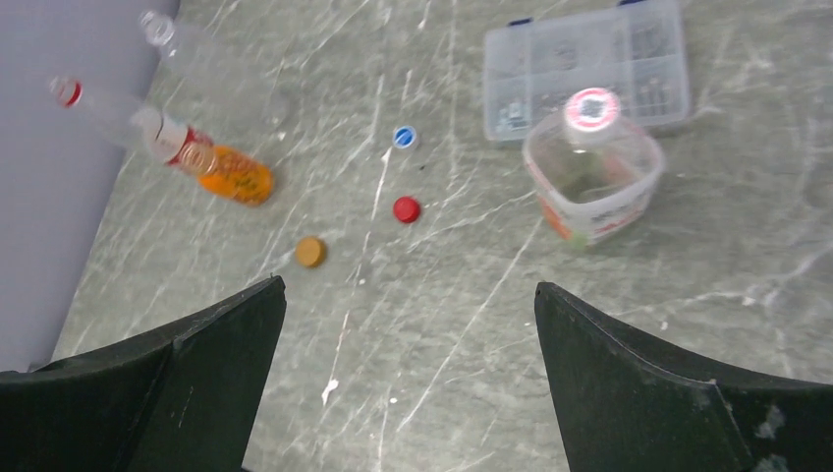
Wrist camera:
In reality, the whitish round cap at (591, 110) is 3 centimetres wide.
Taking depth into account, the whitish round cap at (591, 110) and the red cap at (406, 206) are 30 centimetres apart.
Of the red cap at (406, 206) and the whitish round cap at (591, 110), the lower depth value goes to the whitish round cap.
